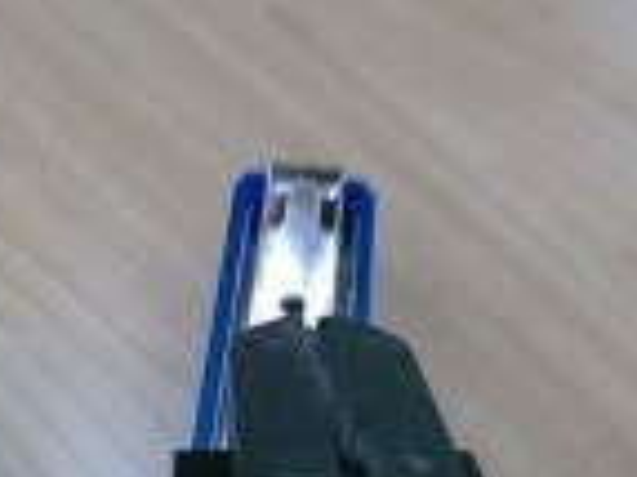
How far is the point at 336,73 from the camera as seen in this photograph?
0.256 metres

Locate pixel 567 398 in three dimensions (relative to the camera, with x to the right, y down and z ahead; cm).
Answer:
(4.8, 3.2, 19.2)

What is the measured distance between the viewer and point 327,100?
0.248 metres

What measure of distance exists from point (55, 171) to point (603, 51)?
0.147m

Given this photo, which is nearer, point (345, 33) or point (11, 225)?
point (11, 225)

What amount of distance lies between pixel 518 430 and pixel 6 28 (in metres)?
0.169

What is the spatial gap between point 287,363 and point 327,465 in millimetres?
19

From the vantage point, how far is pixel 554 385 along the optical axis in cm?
19.4

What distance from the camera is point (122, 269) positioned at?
0.672 ft

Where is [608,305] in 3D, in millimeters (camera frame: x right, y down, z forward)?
(60, 15, 209)

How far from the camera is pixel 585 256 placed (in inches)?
8.60

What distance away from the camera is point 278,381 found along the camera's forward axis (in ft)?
0.304

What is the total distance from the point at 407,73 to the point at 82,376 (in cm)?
12.1

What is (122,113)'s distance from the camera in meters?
0.239

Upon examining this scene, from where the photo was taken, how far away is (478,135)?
24.3 centimetres

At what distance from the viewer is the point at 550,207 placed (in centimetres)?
22.8

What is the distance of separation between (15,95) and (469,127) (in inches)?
4.43

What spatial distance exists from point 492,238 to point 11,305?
10.5 cm

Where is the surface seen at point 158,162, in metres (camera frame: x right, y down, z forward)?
(-0.038, -0.017, 0.228)
